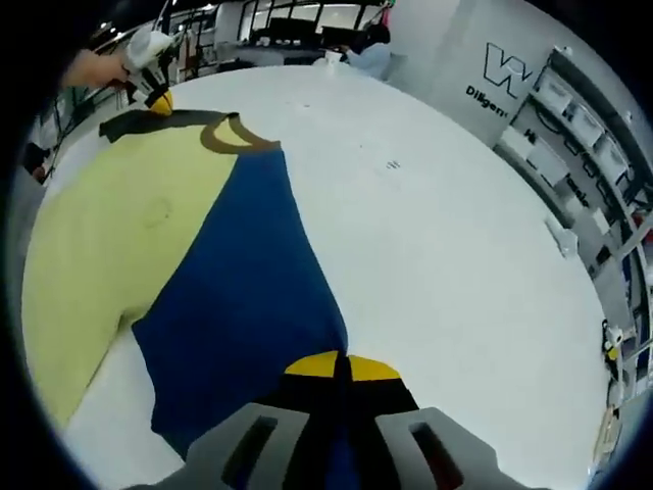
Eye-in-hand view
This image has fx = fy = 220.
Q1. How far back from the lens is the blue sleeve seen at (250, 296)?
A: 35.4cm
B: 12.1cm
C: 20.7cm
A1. B: 12.1cm

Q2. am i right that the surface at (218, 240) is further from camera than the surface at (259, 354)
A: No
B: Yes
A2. B: Yes

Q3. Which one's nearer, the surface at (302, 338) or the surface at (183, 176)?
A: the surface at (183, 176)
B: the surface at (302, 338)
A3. B: the surface at (302, 338)

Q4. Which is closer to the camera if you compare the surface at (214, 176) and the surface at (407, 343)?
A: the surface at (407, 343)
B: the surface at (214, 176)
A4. A: the surface at (407, 343)

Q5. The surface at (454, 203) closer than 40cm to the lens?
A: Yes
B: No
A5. A: Yes

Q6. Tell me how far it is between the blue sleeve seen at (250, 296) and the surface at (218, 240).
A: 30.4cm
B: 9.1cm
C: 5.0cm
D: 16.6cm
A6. C: 5.0cm

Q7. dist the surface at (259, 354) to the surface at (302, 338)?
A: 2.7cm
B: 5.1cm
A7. A: 2.7cm

